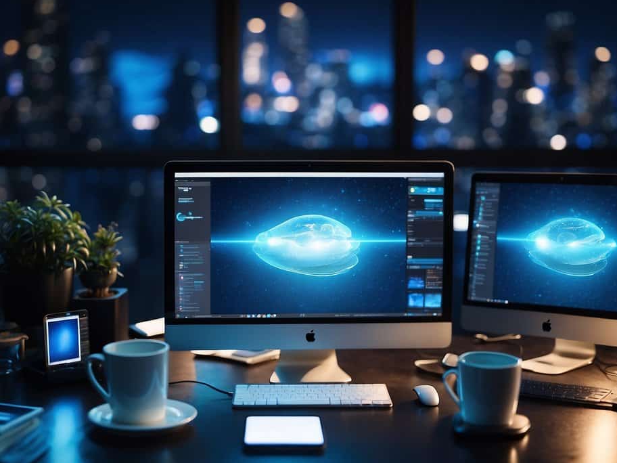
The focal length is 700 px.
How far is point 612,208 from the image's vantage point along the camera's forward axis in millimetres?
1698

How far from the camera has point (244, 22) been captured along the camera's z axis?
275 centimetres

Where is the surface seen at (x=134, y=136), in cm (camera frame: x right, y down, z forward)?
(-70, -38, 283)

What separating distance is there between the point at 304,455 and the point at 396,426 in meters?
0.23

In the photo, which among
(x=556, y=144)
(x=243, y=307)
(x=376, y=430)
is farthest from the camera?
(x=556, y=144)

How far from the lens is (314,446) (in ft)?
4.01

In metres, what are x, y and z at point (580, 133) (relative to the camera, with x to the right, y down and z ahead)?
(1.06, -0.38, 2.71)

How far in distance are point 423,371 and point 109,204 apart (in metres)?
1.57

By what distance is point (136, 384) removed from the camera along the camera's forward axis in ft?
4.23

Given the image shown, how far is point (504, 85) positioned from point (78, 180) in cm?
177

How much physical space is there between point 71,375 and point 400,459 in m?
0.82

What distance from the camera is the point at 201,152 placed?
2.72 meters

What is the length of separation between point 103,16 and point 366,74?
117cm

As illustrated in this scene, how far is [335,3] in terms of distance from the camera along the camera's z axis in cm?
289

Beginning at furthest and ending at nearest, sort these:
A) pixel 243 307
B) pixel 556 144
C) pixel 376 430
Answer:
pixel 556 144 > pixel 243 307 > pixel 376 430

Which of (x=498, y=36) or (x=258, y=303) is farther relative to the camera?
(x=498, y=36)

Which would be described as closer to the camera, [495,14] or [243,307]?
[243,307]

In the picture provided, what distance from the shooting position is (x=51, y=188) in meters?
2.48

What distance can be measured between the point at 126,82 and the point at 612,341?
219cm

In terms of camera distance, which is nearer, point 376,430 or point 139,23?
point 376,430

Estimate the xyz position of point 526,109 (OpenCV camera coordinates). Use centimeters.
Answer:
(88, -49, 281)

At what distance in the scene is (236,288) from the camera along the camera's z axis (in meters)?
1.62

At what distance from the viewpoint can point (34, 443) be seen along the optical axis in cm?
122
